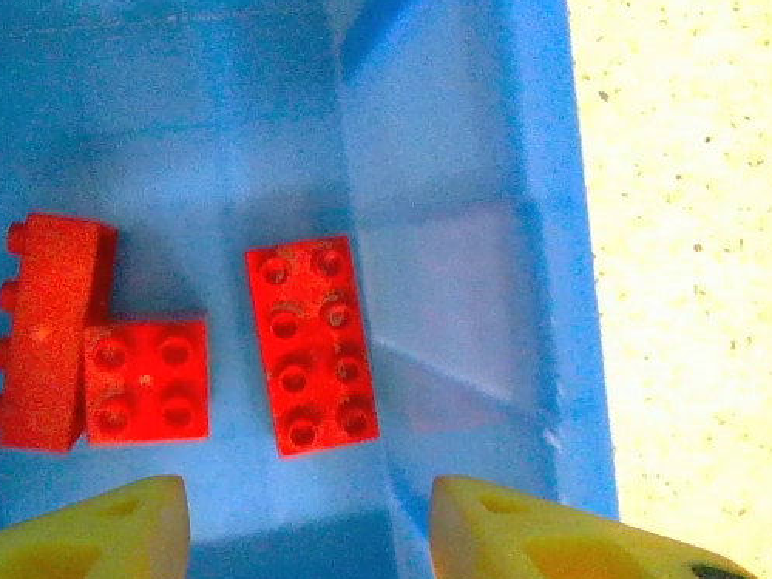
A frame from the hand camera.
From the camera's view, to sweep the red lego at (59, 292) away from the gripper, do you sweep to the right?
No
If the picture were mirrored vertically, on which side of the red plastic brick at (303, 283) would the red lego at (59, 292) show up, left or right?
Left
